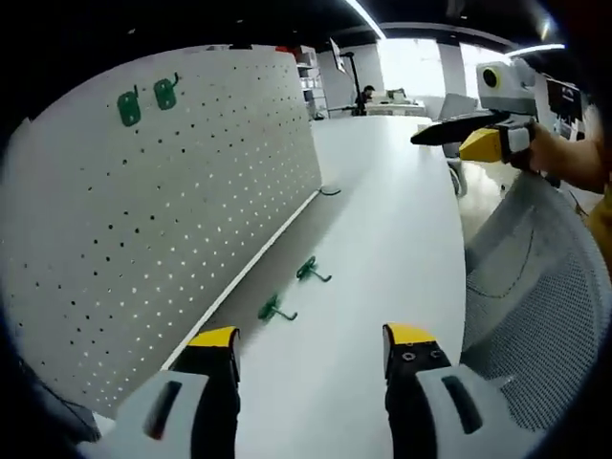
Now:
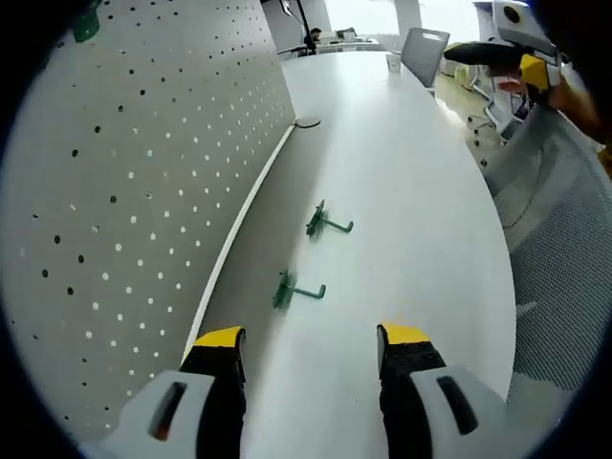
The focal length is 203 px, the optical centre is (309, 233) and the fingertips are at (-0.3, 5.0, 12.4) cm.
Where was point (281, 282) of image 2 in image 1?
[268, 303]
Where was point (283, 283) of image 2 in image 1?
[271, 304]
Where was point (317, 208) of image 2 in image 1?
[308, 261]
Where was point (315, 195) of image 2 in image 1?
[312, 252]
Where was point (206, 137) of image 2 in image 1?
[226, 192]
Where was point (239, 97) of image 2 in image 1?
[264, 158]
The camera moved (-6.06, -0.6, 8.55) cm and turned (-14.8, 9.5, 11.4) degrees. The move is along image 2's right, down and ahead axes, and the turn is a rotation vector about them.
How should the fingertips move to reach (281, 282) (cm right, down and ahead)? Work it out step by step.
In image 1: (268, 303)
Lens distortion: small
Without the rotation = (268, 303) rotated by (14.8, -9.5, -11.4) degrees = (245, 260)
Parallax in x = 245 - 281 = -36 px
Pixels from centre = 245 - 309 = -64 px
Depth = (focal length * move right - pixels from centre * move ahead) / parallax = (203 * (-6.06) - (-64) * 8.55) / (-36) = (-1230.18 - (-547.2)) / (-36) = -682.98 / (-36) = 19.0 cm
Right of the camera = (x - centre x) * depth / focal length = (281 - 309) * 19.0 / 203 = -2.6 cm
Down from the camera = (y - centre y) * depth / focal length = (282 - 233) * 19.0 / 203 = 4.6 cm
From the fingertips = (right, down, depth) - fingertips = (-2.6, 4.6, 19.0) - (-0.3, 5.0, 12.4) = (-2.3, -0.4, 6.6) cm
Between the fingers? no
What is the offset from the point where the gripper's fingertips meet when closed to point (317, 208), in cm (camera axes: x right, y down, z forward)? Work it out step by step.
In image 1: (308, 261)
Lens distortion: small
Without the rotation = (308, 261) rotated by (14.8, -9.5, -11.4) degrees = (274, 212)
Parallax in x = 274 - 317 = -43 px
Pixels from centre = 274 - 309 = -35 px
Depth = (focal length * move right - pixels from centre * move ahead) / parallax = (203 * (-6.06) - (-35) * 8.55) / (-43) = (-1230.18 - (-299.25)) / (-43) = -930.93 / (-43) = 21.6 cm
Right of the camera = (x - centre x) * depth / focal length = (317 - 309) * 21.6 / 203 = 0.9 cm
Down from the camera = (y - centre y) * depth / focal length = (208 - 233) * 21.6 / 203 = -2.7 cm
From the fingertips = (right, down, depth) - fingertips = (0.9, -2.7, 21.6) - (-0.3, 5.0, 12.4) = (1.2, -7.7, 9.2) cm
Between the fingers? no
